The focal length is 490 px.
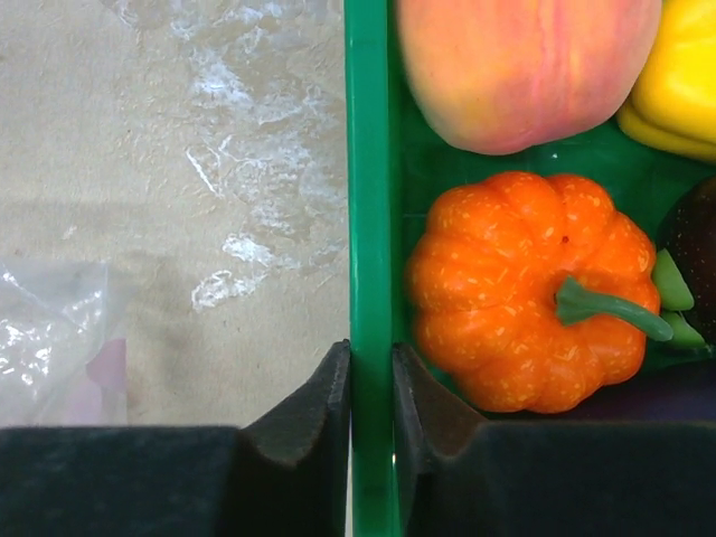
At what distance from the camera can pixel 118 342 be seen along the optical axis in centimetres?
21.5

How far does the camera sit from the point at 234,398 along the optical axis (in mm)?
213

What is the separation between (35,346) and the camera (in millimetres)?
217

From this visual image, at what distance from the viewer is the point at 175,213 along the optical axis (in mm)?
212

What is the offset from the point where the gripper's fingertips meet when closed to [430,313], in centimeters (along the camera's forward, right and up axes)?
(0.7, 1.9, 1.4)

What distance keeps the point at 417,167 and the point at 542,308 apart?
2.77 inches

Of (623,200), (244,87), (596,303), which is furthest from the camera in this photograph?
(244,87)

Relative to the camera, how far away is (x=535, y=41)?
13.0 centimetres

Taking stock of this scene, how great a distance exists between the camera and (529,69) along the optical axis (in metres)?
0.133

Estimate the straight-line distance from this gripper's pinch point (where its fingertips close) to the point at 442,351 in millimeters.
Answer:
22

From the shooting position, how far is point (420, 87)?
0.149m

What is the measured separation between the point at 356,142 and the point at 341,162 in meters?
0.080

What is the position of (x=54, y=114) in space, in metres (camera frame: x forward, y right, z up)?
(0.214, -0.131, 0.066)

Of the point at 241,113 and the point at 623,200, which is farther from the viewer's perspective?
the point at 241,113

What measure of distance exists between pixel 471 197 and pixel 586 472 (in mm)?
126

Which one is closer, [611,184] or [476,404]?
[476,404]

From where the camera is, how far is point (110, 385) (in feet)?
0.709

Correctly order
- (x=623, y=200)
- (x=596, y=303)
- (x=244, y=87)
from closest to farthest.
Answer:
(x=596, y=303), (x=623, y=200), (x=244, y=87)

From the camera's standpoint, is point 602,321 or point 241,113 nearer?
point 602,321

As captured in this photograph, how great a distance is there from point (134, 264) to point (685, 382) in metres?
0.217

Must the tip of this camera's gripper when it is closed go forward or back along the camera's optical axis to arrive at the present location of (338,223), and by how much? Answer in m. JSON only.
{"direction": "forward", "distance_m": 0.061}

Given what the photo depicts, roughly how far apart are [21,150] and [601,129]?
24.1 cm

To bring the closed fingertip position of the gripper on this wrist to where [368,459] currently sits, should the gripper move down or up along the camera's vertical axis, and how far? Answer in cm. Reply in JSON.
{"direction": "down", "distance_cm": 2.2}

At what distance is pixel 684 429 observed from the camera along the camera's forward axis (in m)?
0.034

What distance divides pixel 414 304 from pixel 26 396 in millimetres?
180

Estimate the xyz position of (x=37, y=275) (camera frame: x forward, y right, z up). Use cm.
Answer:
(21.6, -14.0, -0.3)

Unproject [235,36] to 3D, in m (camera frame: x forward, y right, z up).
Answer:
(0.209, -0.052, 0.098)
